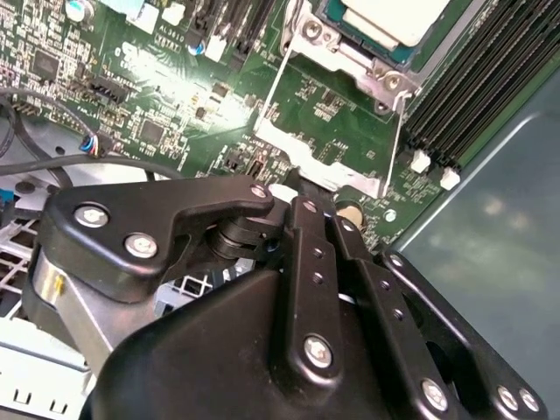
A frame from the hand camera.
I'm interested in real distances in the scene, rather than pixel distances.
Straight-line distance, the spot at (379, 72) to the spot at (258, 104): 6 cm.
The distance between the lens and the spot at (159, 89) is 18 cm.
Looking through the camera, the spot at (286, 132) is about 19 cm away.
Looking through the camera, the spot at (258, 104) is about 18 cm away.
